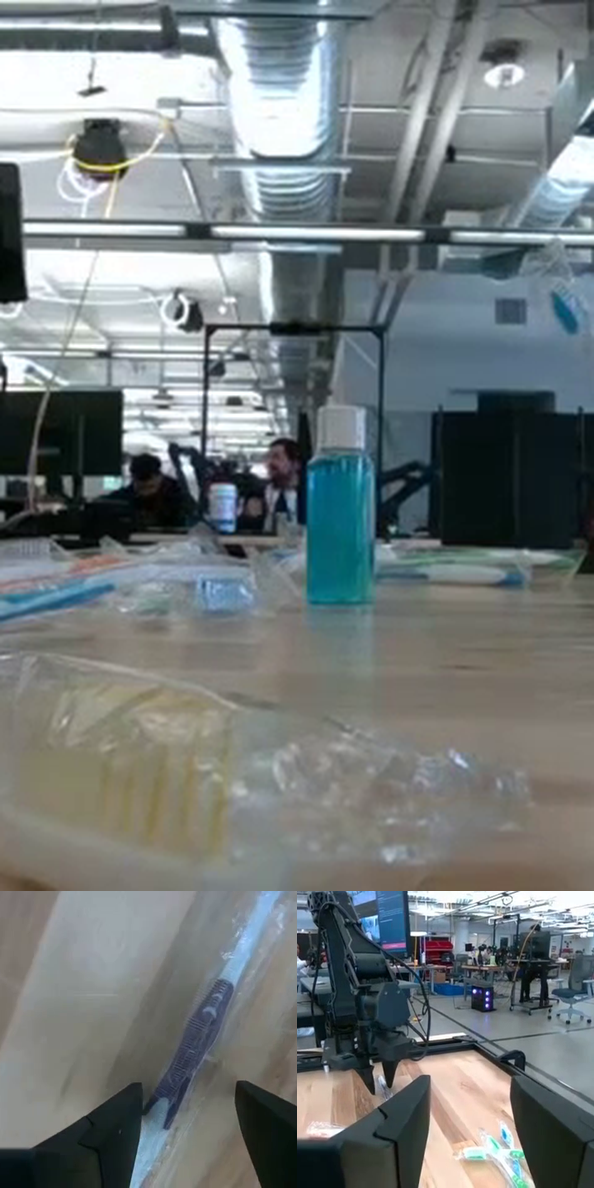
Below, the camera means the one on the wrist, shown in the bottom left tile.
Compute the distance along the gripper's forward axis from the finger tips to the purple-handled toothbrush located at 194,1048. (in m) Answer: approx. 0.006 m
